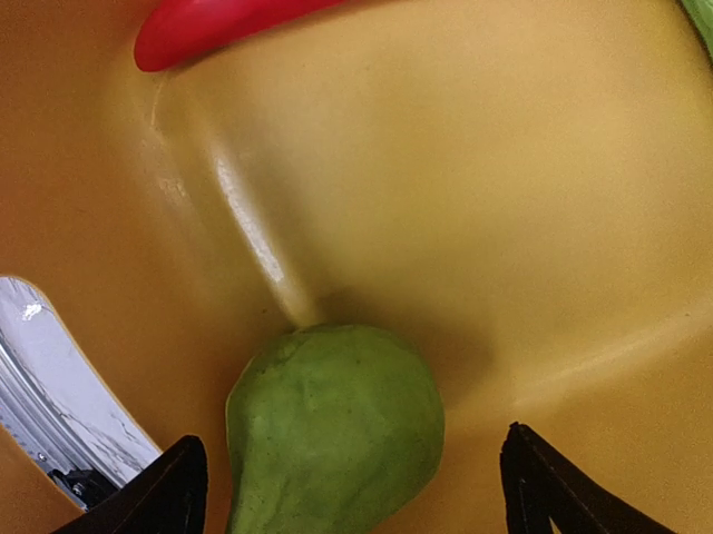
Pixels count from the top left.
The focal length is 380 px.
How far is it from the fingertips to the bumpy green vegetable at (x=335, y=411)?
1.6 centimetres
